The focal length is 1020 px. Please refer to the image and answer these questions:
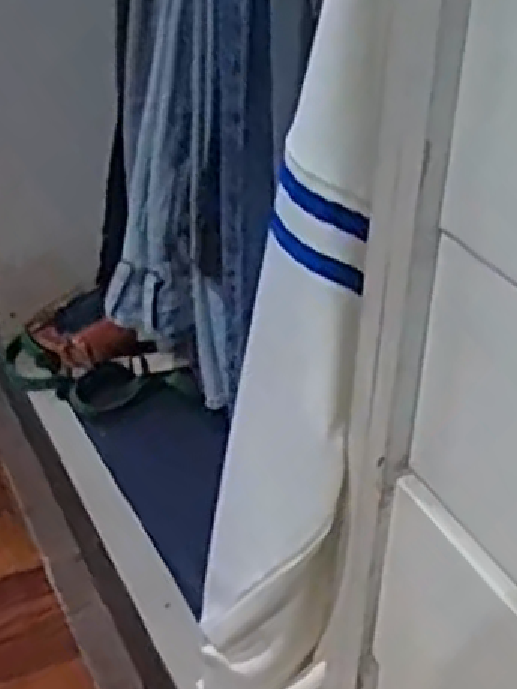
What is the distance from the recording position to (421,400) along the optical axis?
554mm

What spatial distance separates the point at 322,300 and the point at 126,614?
62.7cm

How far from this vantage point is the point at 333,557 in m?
0.67

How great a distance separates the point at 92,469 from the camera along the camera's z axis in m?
1.19

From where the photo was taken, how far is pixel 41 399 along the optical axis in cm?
120.2

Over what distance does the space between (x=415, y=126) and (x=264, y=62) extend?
351mm

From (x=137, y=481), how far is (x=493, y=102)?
79.5 cm

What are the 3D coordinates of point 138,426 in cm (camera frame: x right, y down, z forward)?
(-13.5, 9.3, 116.4)

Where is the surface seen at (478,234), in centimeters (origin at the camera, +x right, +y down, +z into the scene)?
(10.6, -5.3, 48.9)

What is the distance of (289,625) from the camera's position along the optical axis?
2.353 feet

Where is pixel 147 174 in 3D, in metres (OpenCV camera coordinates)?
(-0.101, -0.156, 0.968)

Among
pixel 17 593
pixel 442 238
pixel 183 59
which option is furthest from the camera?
pixel 17 593

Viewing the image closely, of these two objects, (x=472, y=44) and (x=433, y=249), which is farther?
(x=433, y=249)

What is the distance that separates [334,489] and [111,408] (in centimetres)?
58.3

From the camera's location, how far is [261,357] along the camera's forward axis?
643 mm

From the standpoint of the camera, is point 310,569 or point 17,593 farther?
point 17,593

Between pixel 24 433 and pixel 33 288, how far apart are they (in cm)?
19.6

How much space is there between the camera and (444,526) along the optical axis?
536mm

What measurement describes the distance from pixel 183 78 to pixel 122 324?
0.846ft

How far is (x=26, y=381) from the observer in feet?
3.95

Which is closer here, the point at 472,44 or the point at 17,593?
the point at 472,44

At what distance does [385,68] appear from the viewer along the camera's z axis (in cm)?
50.1

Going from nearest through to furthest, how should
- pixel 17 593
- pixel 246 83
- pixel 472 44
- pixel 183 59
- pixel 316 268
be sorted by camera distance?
pixel 472 44 < pixel 316 268 < pixel 246 83 < pixel 183 59 < pixel 17 593
